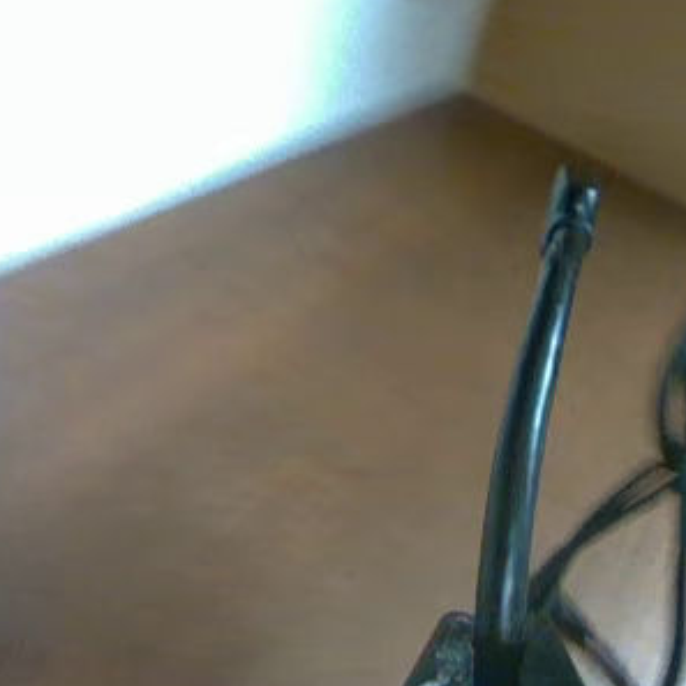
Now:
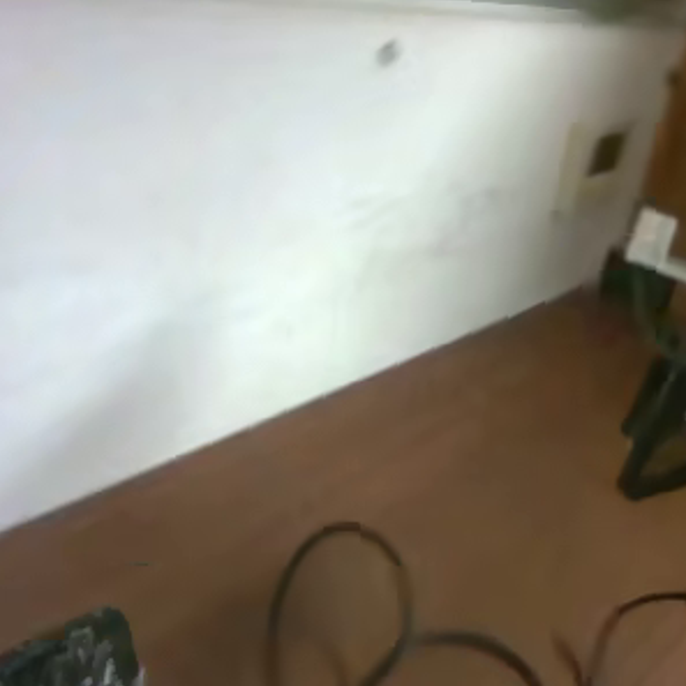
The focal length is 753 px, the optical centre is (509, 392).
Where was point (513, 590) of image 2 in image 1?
[422, 500]
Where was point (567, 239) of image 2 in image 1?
[412, 21]
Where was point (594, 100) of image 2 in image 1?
out of view
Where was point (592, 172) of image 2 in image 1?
out of view
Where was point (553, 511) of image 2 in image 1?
[452, 382]
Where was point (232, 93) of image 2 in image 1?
out of view
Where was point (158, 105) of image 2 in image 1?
out of view
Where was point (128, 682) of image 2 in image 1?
on the gripper
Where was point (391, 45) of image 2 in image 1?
out of view
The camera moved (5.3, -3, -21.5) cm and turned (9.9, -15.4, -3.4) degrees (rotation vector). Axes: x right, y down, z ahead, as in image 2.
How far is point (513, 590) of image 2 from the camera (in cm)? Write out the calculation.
Match in image 1: (422, 500)
Lens distortion: small
Corrected for the turn = (422, 500) rotated by (-9.9, 15.4, 3.4) degrees = (616, 639)
Disparity in x = 616 - 513 = 103 px
Pixels from centre = 616 - 509 = 107 px
Depth = (focal length · move right - pixels from centre · move ahead) / disparity = (753 · 5.3 - 107 · (-21.5)) / 103 = (3990.9 - (-2300.5)) / 103 = 6291.4 / 103 = 61.1 cm
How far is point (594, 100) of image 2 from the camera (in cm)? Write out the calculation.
Match in image 1: out of view, so can't triangulate
Depth by eye ≈ 89.2 cm
